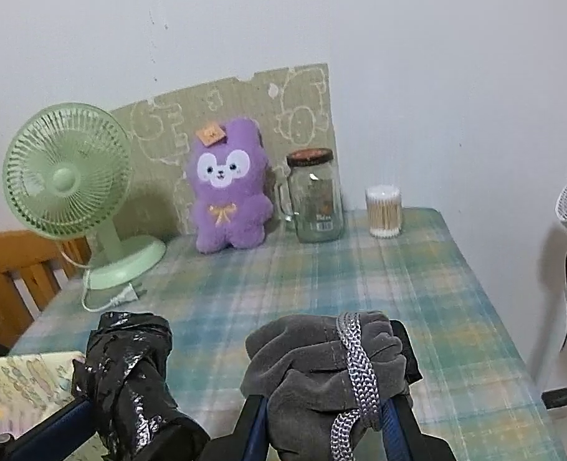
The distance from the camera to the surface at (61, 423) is 12 centimetres.
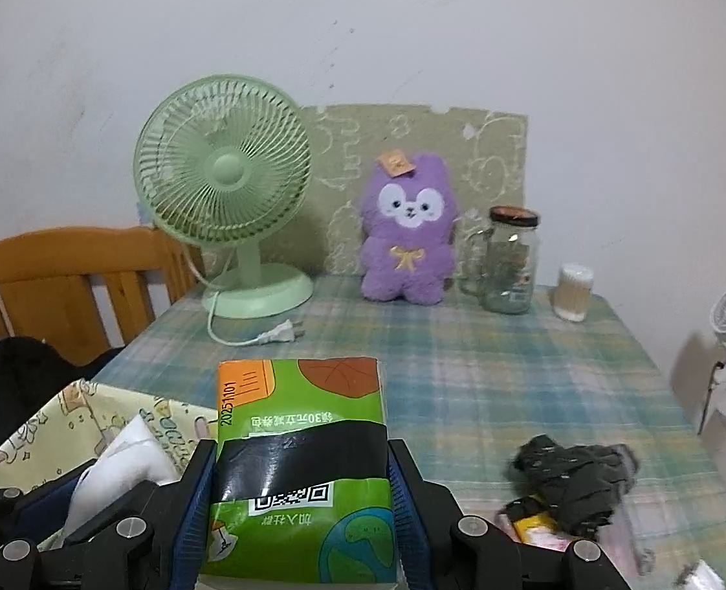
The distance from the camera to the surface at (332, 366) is 12 centimetres.
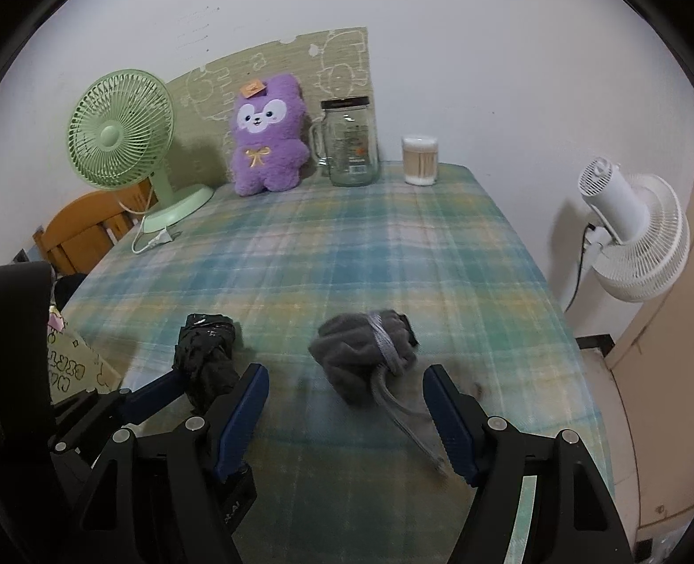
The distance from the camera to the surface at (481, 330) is 18 centimetres.
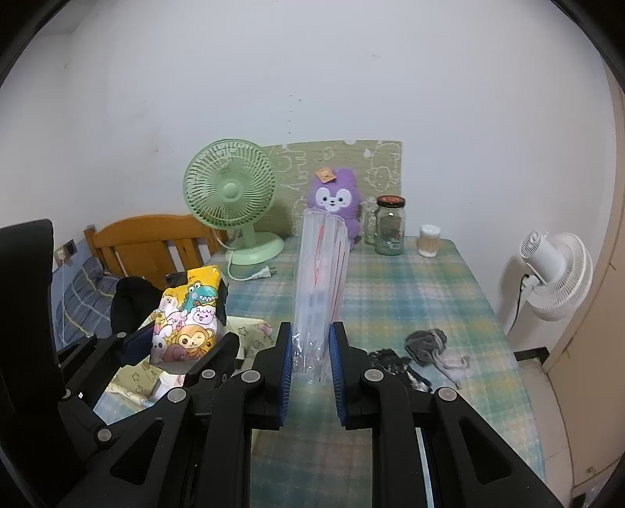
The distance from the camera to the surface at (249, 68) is 48 centimetres.
